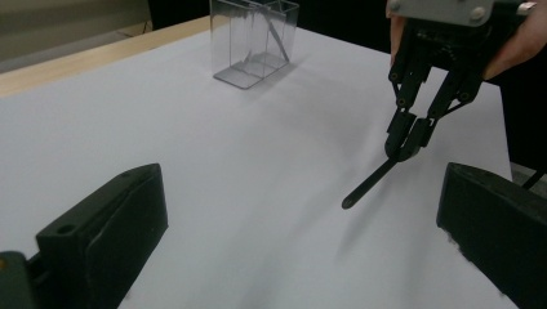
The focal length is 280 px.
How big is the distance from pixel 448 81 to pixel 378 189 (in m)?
0.106

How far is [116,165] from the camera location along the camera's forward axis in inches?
9.54

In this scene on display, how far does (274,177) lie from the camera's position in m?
0.254

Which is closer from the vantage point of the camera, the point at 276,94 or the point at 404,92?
the point at 404,92

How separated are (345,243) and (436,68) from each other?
0.426 meters

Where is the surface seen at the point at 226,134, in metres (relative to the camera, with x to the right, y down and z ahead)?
(-0.049, -0.021, 0.291)

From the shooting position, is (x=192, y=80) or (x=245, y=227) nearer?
(x=245, y=227)

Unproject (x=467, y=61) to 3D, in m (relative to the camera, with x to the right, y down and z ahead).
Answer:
(0.135, -0.066, 0.194)

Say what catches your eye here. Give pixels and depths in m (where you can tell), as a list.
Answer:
- pen (367, 186)
- organiser (256, 41): 0.335 m

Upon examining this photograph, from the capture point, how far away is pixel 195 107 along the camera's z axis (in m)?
0.322

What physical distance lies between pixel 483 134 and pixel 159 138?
1.267ft

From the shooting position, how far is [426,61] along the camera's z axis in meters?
0.216

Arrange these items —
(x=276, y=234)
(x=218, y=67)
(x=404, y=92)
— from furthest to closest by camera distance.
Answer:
(x=218, y=67)
(x=404, y=92)
(x=276, y=234)

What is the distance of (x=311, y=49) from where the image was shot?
0.497 m

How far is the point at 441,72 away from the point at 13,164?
591 mm

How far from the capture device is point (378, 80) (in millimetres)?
435

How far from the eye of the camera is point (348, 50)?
0.514 meters

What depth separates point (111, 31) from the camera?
151.3cm
